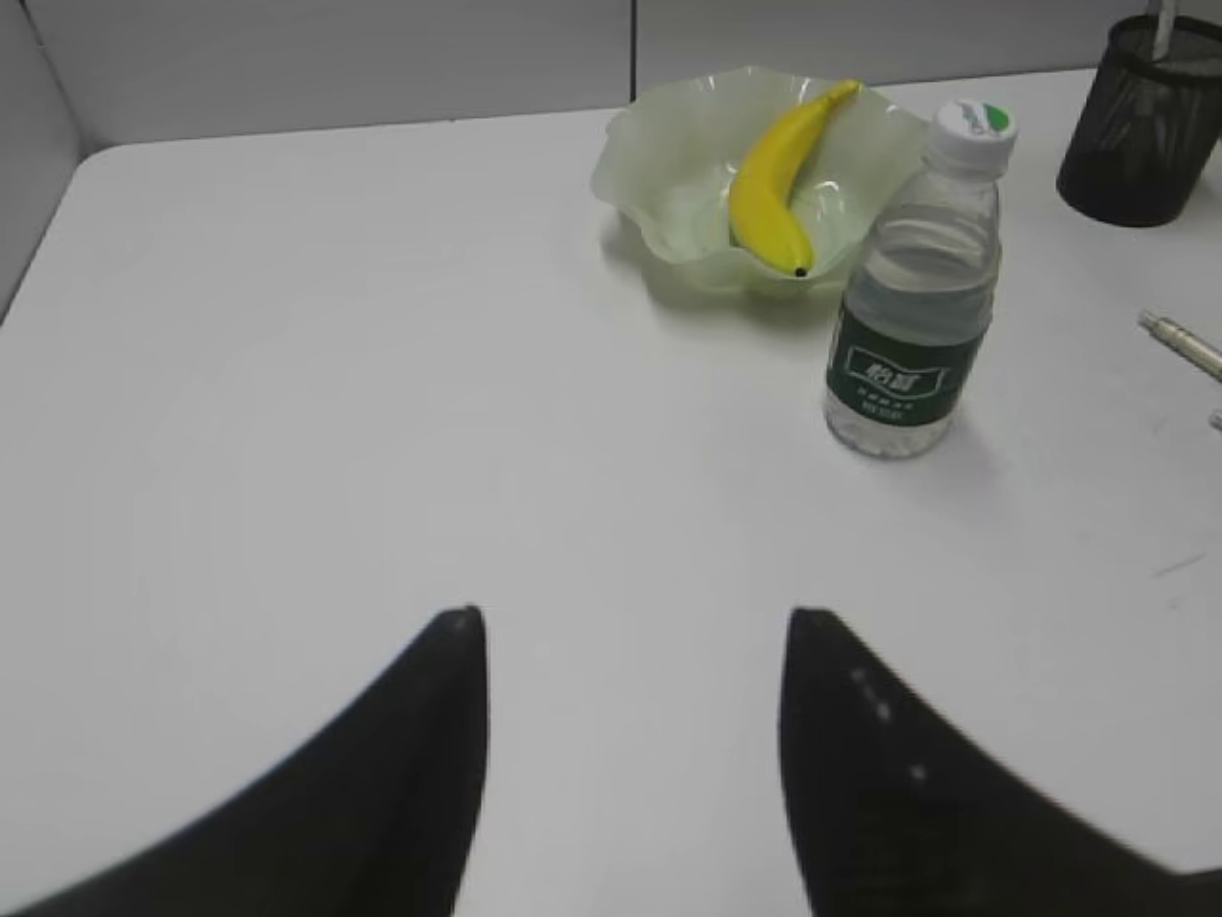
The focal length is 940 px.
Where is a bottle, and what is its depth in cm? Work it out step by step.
Pixel: (917, 316)
Edges: (859, 451), (996, 109)
Size in pixels = √((996 − 859)² + (451 − 109)²) = 368 px
True size ≈ 17.1 cm
Distance from the camera = focal length × true size ÷ size in pixels = 940 × 17.1 ÷ 368 = 43.7 cm
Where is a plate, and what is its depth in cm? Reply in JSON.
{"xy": [659, 161], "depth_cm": 60.5}
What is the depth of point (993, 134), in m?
0.35
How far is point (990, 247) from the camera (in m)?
0.39
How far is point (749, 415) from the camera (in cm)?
48.7
